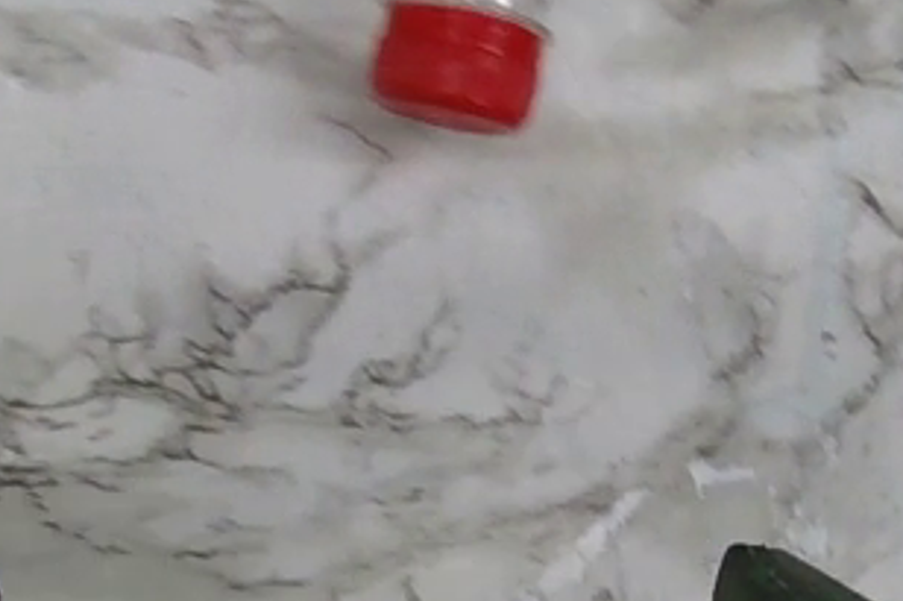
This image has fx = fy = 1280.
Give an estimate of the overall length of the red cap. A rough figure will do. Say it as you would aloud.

thirty millimetres

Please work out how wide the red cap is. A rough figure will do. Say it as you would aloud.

twenty-one millimetres

